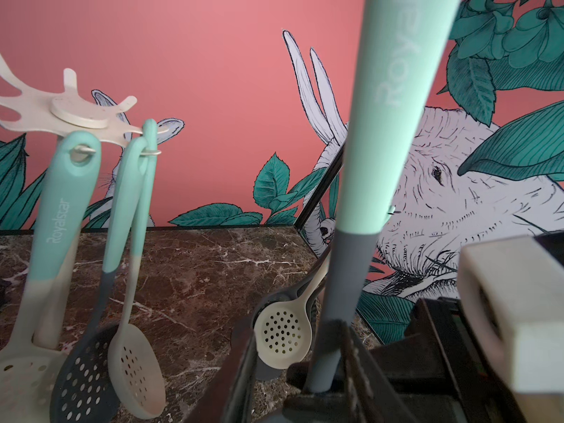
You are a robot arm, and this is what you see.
### State whether the rack at [80, 117] appears left or right of the gripper.
Left.

### Determine if the end effector, advanced 200 millimeters along its pointing direction, would still be short of the rack at [80, 117]. Write 1 for yes and 0 for no.
0

### you're the gripper. is the skimmer handle at [378, 146] less than 100 millimeters from your fingertips? Write 1 for yes and 0 for no.
1

